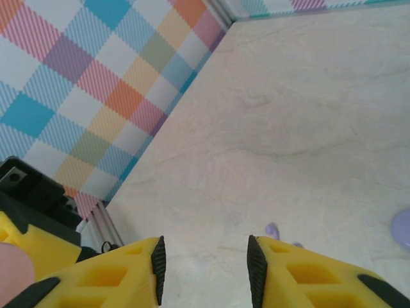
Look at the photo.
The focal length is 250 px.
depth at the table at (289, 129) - 47 cm
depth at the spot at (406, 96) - 36 cm
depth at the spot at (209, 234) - 47 cm
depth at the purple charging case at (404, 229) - 28 cm
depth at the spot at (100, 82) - 69 cm
